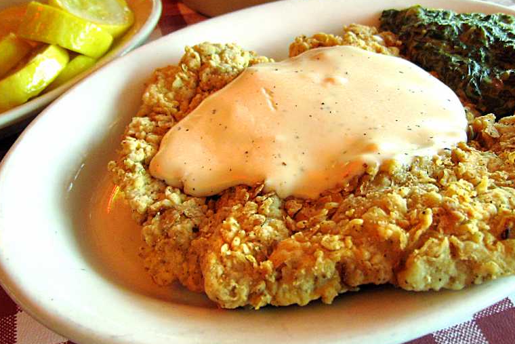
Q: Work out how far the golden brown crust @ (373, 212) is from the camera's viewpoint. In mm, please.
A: roughly 311 mm
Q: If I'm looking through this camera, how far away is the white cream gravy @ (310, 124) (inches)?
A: roughly 13.9 in
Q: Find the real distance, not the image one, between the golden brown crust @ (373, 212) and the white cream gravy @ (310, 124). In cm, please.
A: roughly 6.2 cm
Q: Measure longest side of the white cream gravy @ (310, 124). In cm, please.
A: roughly 15.1 cm
